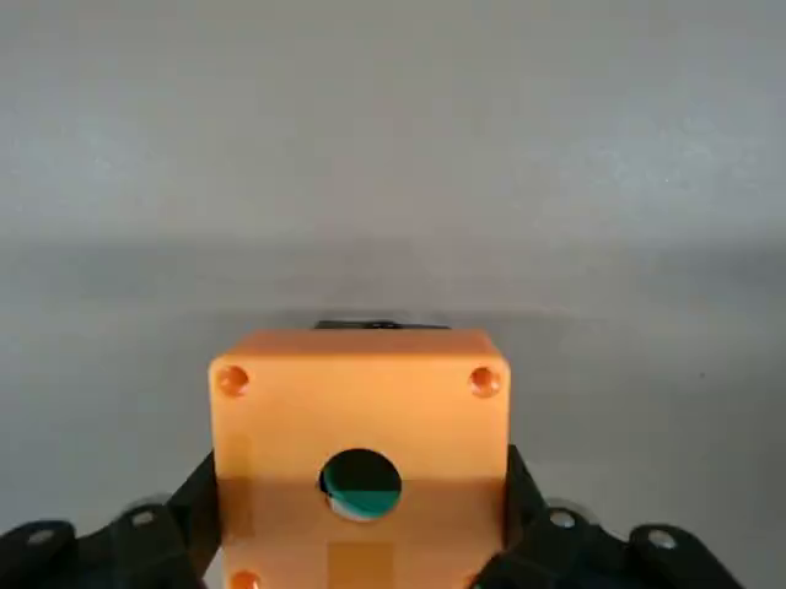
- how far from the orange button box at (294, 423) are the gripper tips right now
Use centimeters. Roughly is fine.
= 4
